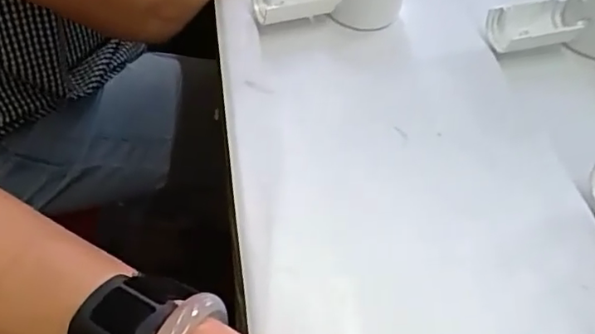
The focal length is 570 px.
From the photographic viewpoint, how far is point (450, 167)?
359 millimetres

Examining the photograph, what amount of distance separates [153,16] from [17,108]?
0.20 m

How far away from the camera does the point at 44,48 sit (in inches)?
18.71

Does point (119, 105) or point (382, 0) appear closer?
point (382, 0)

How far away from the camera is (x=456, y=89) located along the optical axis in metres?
0.39

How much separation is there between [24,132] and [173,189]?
16.3cm

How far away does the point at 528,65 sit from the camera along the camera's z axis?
416 millimetres

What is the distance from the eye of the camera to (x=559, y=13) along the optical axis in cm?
42.0

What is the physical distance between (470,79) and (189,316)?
257mm

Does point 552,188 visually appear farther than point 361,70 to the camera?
No

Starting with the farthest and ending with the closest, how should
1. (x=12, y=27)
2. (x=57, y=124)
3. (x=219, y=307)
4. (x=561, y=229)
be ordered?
(x=57, y=124), (x=12, y=27), (x=561, y=229), (x=219, y=307)

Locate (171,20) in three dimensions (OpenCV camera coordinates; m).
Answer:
(-0.092, -0.107, 0.406)

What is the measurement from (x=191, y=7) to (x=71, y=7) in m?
0.09

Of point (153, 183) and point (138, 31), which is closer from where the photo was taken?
point (138, 31)

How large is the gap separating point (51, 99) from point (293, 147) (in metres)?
0.28

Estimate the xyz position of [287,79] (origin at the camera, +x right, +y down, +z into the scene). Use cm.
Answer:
(-0.7, -5.9, 38.4)

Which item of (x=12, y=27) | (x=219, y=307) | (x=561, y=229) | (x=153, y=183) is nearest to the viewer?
(x=219, y=307)

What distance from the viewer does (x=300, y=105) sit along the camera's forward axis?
378 millimetres

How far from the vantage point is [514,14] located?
419mm

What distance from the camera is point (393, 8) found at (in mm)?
420

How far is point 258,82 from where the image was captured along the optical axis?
37.7 cm

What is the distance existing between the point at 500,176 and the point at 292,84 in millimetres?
142

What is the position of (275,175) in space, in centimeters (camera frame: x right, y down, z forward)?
(-1.5, 0.5, 36.4)
